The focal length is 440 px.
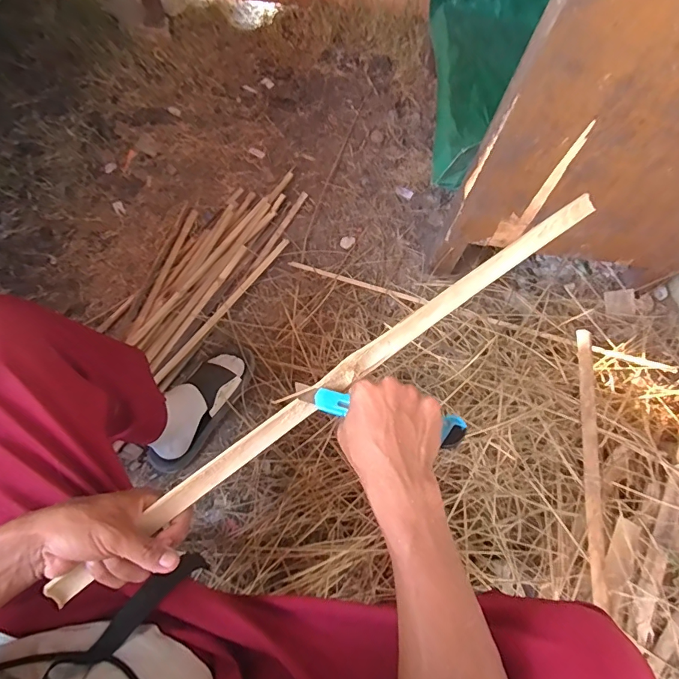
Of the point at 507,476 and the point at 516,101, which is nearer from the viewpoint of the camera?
the point at 516,101

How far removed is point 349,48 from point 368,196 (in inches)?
21.01

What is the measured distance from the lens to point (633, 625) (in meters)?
0.673

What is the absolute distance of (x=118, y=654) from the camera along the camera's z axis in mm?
411

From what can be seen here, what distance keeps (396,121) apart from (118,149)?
74.5 centimetres

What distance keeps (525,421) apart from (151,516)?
1.973ft

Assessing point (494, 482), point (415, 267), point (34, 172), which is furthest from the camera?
point (34, 172)

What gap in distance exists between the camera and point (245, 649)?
0.438m

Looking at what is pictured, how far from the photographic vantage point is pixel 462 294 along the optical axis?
1.593 ft

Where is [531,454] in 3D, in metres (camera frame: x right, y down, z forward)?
(0.323, 0.195, 0.741)

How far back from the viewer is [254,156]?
116.1 centimetres

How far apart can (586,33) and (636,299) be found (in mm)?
639

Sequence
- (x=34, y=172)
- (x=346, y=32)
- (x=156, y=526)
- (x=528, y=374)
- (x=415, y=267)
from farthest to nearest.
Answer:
(x=346, y=32)
(x=34, y=172)
(x=415, y=267)
(x=528, y=374)
(x=156, y=526)

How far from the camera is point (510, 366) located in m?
0.813

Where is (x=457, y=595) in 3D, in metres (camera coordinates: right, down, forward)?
(0.086, 0.185, 0.318)

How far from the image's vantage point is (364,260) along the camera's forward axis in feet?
3.359

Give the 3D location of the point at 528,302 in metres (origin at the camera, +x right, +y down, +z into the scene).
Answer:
(0.401, -0.080, 0.935)

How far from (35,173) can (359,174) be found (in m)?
0.815

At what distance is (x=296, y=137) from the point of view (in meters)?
1.187

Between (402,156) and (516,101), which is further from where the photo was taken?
(402,156)

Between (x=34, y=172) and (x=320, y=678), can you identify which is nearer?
(x=320, y=678)

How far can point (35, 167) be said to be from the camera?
1.120 meters

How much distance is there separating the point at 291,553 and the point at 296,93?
3.848 ft
